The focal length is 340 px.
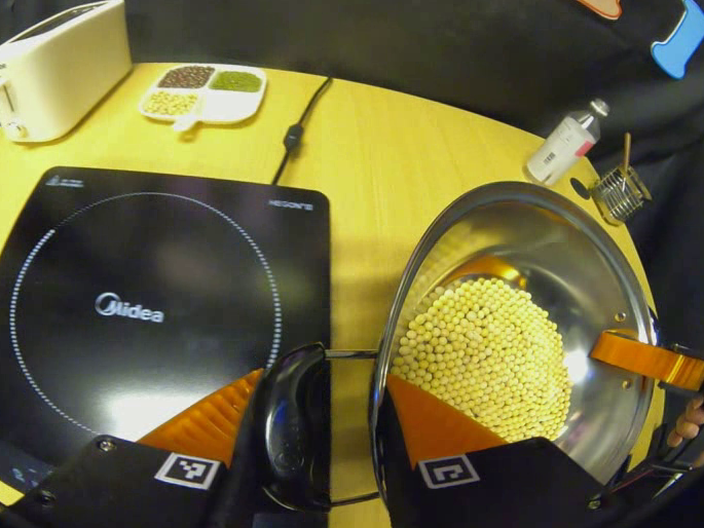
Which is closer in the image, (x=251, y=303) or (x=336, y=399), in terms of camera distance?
(x=251, y=303)

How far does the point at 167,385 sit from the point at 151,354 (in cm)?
2.3

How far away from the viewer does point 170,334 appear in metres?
0.17

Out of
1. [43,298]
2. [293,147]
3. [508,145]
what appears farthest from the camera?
[508,145]

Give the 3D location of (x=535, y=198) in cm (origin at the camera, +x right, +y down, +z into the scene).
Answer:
(12.5, -4.7, 19.2)

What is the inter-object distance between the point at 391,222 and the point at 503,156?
0.28 m

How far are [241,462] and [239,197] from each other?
20.6 cm

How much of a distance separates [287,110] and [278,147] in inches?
3.31

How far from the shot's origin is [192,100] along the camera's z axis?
316mm

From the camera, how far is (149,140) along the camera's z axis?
0.947ft

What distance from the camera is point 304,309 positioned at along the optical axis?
205 mm

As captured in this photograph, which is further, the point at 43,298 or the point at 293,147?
the point at 293,147

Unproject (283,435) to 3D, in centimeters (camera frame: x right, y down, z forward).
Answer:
(-2.2, 6.6, 9.6)

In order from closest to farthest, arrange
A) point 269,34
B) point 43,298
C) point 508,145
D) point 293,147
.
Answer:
point 43,298
point 293,147
point 269,34
point 508,145

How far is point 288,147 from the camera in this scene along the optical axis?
0.31 meters

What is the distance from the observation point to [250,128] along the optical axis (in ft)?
1.10

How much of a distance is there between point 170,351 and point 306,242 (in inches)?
4.90

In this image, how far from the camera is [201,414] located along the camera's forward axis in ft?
0.32

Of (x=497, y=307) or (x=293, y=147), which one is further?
(x=293, y=147)

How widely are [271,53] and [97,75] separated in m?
0.26

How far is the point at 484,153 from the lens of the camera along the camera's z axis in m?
0.45

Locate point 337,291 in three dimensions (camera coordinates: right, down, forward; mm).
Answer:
(-12, 26, 272)

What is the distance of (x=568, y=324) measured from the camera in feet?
0.77
